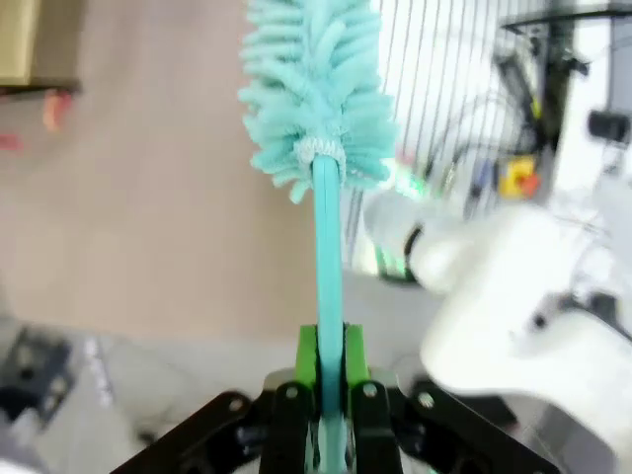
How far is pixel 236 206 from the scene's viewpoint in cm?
52.0

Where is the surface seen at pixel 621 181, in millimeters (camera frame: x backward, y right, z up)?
(-514, 586, 121)

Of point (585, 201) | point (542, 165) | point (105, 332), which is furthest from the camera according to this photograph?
point (542, 165)

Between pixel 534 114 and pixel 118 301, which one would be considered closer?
pixel 118 301

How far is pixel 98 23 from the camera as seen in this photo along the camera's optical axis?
1.204 feet

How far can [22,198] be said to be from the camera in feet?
1.417

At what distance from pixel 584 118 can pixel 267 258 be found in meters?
0.751

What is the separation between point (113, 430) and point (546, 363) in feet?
7.306

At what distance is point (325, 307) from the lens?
4.96 inches

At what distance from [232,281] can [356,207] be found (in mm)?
290

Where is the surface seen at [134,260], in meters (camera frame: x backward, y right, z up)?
(-0.514, -0.295, -0.027)

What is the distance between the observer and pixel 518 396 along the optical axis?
227.0 cm

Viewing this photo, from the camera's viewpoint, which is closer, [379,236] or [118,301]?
[118,301]

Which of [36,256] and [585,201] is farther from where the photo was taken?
[585,201]

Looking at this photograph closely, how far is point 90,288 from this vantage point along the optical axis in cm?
51.3

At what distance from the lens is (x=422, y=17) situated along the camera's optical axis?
0.584 m

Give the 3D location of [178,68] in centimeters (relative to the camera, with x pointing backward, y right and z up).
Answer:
(-42.6, -19.6, 24.0)

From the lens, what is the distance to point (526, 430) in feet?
8.315

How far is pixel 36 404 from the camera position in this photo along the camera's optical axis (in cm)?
107.3

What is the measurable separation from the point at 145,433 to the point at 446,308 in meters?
2.026

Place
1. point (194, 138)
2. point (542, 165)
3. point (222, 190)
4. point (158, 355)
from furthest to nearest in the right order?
point (158, 355)
point (542, 165)
point (222, 190)
point (194, 138)

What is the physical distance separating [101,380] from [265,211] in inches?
64.52

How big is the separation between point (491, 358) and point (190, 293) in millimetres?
454
